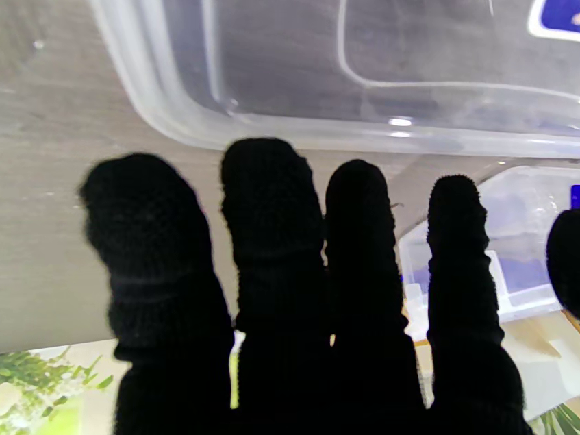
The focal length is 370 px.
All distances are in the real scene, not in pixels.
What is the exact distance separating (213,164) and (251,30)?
0.204ft

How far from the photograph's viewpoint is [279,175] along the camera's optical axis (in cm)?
6.8

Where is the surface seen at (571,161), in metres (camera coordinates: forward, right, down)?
(0.172, 0.145, -0.029)

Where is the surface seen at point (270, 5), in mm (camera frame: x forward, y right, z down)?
(80, -4, -45)

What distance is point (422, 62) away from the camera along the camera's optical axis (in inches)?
3.94

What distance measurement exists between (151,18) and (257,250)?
5.3 centimetres

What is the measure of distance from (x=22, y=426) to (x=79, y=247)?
1.203 feet

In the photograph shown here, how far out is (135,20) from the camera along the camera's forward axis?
0.081m

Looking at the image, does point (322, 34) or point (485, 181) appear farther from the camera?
point (485, 181)

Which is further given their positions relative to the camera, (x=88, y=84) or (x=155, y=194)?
(x=88, y=84)

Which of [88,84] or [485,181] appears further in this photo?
[485,181]

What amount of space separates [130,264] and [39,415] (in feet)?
1.622

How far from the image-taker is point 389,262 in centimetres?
8.9

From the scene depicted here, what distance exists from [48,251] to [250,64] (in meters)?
0.152

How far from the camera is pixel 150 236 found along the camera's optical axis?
0.224 ft

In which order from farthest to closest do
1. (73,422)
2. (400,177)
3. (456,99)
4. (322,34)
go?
(73,422) → (400,177) → (456,99) → (322,34)

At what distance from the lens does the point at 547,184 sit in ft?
0.547

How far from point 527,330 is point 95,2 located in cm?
73.4

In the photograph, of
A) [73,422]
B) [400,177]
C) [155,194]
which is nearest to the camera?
[155,194]

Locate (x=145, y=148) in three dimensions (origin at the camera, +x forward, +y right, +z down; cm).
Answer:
(12.7, -4.5, -2.2)

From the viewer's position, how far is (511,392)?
0.087 metres

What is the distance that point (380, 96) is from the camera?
112 millimetres

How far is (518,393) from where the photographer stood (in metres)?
0.089
